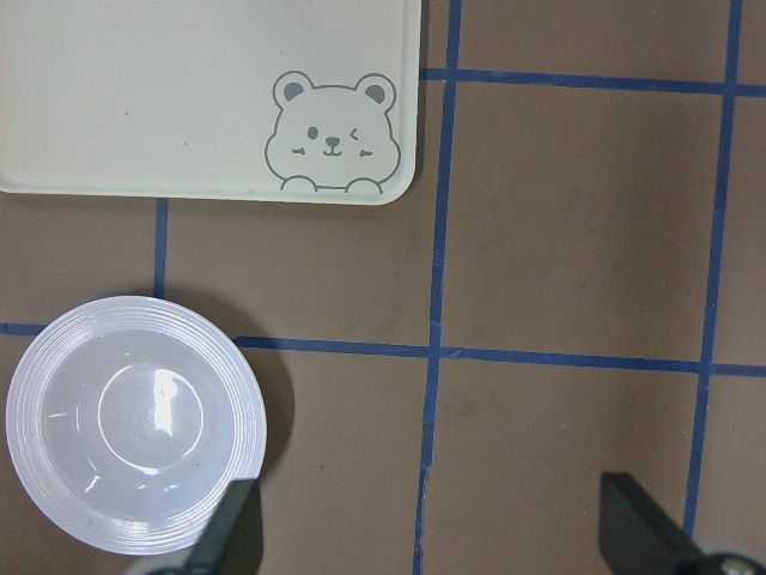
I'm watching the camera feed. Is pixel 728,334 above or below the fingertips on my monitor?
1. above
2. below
1
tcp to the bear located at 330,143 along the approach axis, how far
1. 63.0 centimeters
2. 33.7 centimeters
2
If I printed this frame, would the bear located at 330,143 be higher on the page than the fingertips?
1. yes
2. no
1
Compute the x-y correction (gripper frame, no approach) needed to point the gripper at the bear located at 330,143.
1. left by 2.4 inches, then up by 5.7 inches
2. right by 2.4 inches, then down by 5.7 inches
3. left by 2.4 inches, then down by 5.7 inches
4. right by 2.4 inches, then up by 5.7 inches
1
